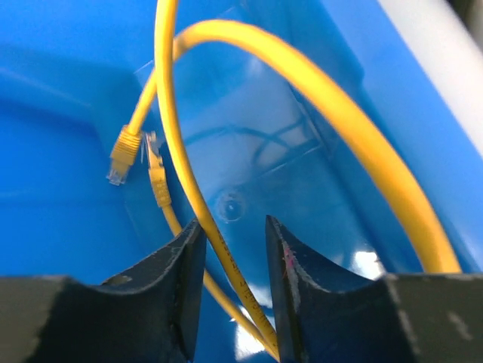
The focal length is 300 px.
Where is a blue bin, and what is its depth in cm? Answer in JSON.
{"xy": [267, 156], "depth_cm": 17.4}
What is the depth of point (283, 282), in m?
0.088
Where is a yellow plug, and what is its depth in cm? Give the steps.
Position in the image: (123, 154)
Opposite edges: (112, 152), (134, 160)
Apparent size = √((134 − 112)² + (160 − 152)²) = 23 px
Real size ≈ 1.3 cm
Distance = focal length × real size / apparent size = 300 × 1.3 / 23 = 17.0 cm
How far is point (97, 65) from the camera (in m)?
0.178
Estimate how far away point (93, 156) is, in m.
0.191
